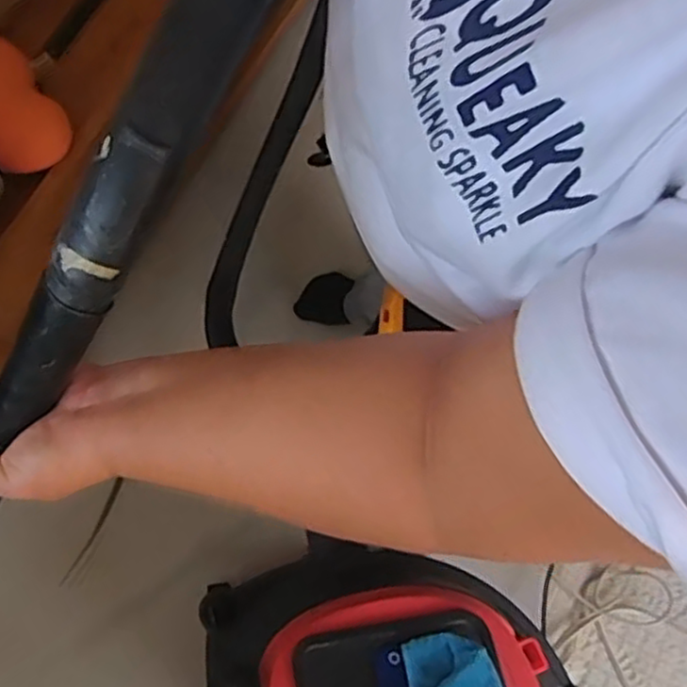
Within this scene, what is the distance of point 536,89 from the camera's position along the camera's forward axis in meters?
0.187

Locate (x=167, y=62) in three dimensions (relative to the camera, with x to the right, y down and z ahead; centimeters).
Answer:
(-6.6, -10.2, 25.8)

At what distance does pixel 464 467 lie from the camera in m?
0.255

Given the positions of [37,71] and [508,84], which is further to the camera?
[37,71]

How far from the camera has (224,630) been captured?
33.74 inches

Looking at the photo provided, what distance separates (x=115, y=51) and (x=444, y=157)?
2.446 feet

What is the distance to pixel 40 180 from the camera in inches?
30.44

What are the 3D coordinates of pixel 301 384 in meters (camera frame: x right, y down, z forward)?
(-0.019, 0.017, 0.287)

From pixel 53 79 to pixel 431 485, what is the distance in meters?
0.770

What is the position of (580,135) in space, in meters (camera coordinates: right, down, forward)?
(0.057, -0.051, 0.191)

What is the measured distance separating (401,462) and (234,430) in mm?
71

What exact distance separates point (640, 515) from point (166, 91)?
20.6 cm

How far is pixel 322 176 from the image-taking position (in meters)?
1.214

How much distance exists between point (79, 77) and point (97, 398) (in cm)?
62.8

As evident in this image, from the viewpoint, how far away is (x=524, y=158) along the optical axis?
20.7 cm

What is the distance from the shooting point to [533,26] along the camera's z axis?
190 millimetres

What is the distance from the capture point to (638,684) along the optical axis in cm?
104.4

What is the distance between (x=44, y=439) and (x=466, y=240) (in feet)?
0.725

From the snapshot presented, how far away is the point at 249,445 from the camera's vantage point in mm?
287
